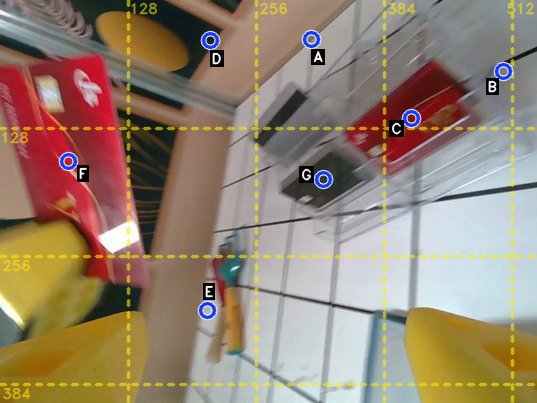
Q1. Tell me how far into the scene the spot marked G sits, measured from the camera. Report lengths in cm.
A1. 32.2 centimeters.

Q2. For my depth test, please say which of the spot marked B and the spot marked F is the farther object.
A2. The spot marked B.

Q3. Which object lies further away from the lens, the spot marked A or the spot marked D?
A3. The spot marked D.

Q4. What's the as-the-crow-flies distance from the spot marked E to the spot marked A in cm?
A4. 53.1 centimeters.

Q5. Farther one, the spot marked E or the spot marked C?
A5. The spot marked E.

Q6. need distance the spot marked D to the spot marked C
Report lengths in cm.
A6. 50.9 centimeters.

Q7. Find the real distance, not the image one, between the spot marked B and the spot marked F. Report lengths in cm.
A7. 29.4 centimeters.

